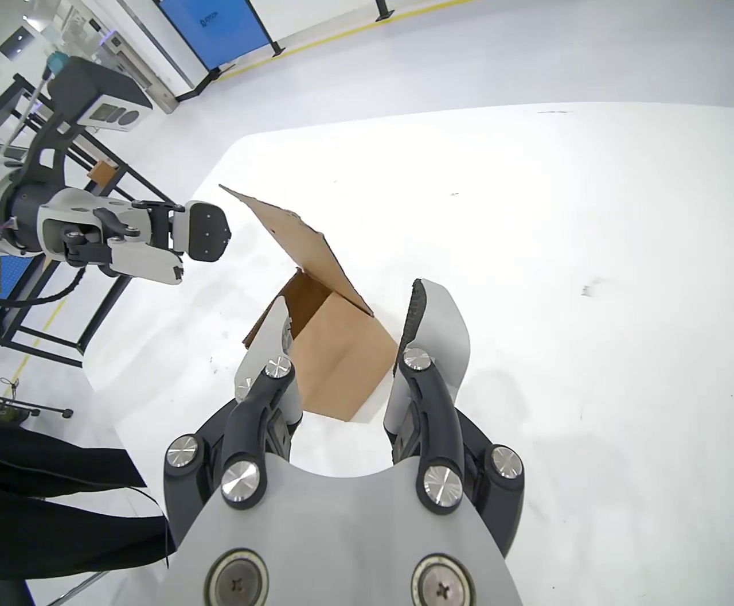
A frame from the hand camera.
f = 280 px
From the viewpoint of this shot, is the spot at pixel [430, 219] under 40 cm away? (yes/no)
Yes

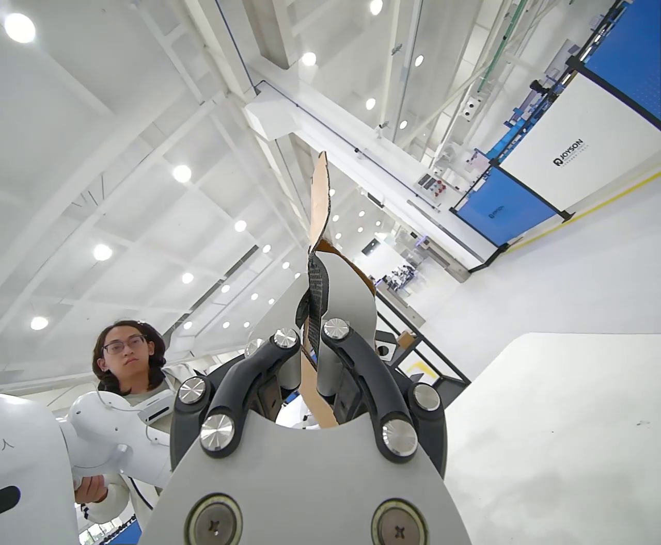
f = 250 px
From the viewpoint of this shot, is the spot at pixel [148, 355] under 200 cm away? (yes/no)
Yes

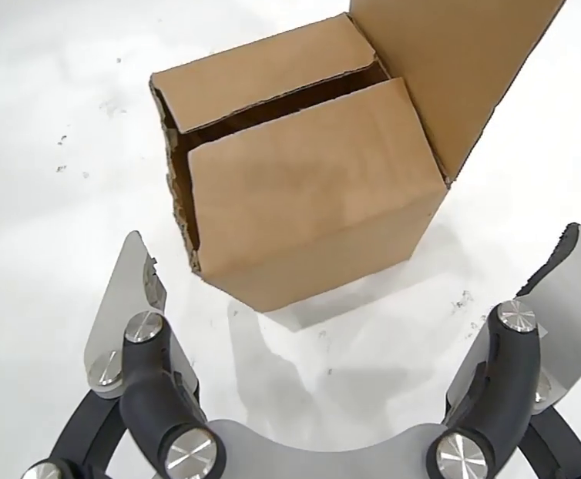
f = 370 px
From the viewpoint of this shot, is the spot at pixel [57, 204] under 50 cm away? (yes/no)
Yes

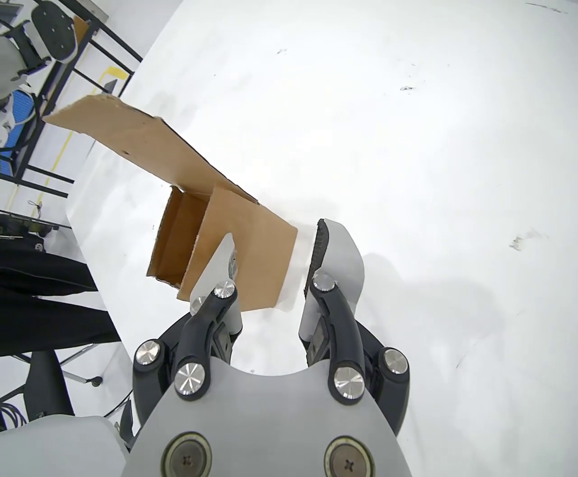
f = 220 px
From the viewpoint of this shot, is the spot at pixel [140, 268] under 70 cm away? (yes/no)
Yes

